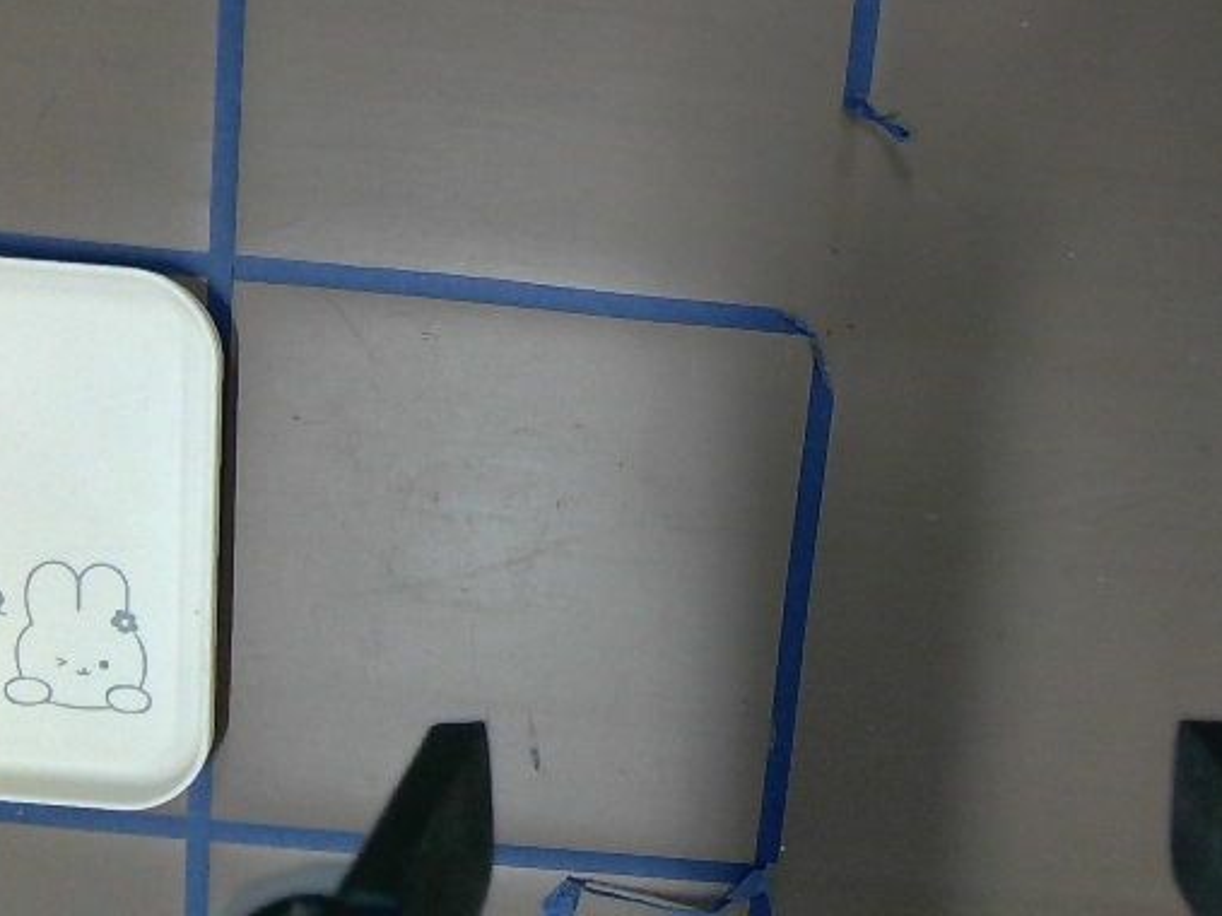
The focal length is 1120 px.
Width-wise, the small rabbit drawing comes in at 0.048 meters.
